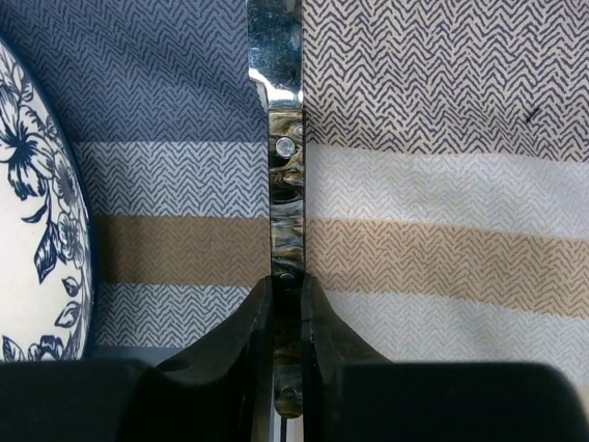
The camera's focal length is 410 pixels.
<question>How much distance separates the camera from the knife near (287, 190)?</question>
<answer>132 millimetres</answer>
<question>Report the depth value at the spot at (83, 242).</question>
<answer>140 millimetres</answer>
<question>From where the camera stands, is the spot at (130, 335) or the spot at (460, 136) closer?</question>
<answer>the spot at (460, 136)</answer>
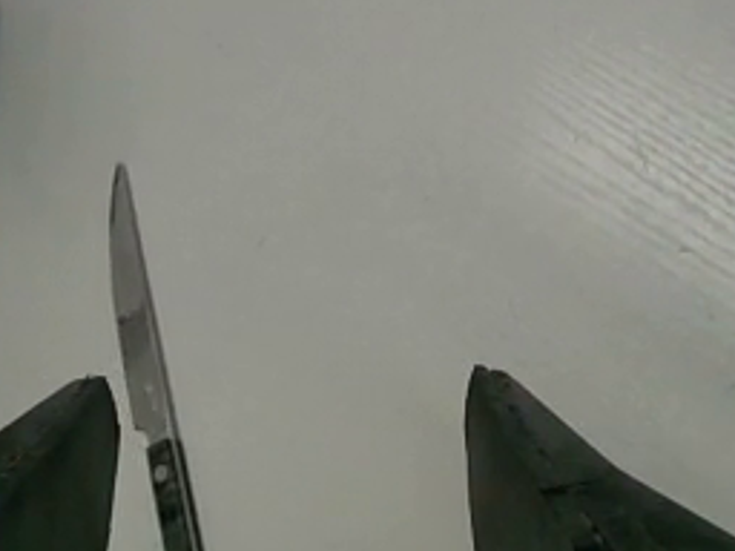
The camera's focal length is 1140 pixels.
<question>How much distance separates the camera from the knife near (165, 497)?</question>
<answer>407 millimetres</answer>
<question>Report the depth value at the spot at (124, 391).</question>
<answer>435 millimetres</answer>
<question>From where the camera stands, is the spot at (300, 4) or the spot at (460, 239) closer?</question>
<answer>the spot at (460, 239)</answer>
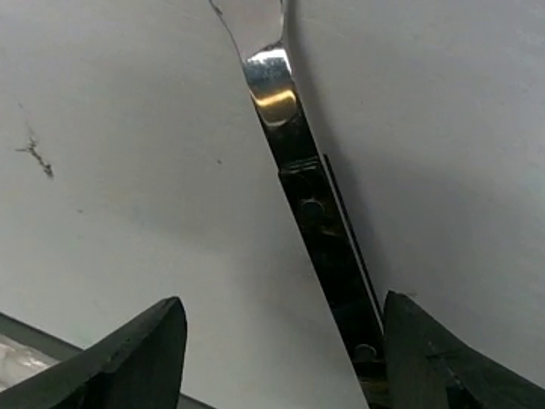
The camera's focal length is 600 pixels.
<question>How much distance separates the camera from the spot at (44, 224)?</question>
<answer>188 millimetres</answer>
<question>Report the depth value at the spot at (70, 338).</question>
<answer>210 millimetres</answer>
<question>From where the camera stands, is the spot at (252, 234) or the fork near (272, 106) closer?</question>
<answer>the fork near (272, 106)</answer>
